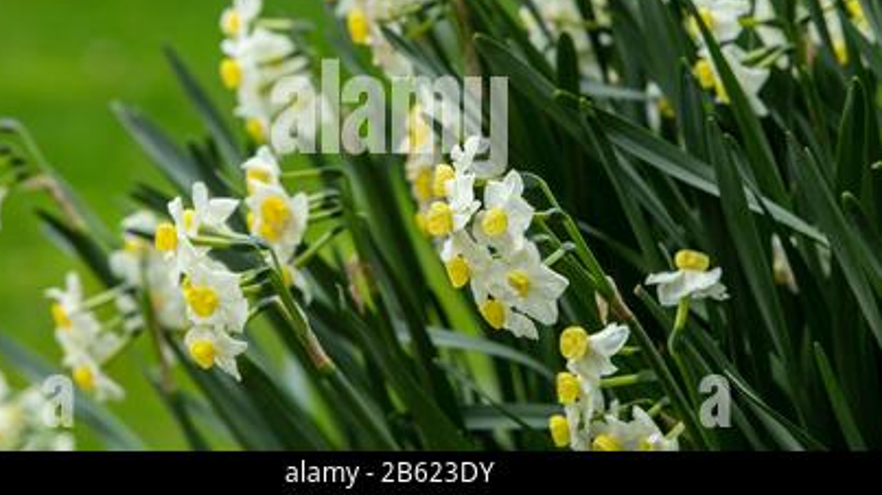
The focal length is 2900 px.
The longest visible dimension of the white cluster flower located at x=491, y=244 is 0.3 feet.
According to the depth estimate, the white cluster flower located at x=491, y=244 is 4.1 feet from the camera.
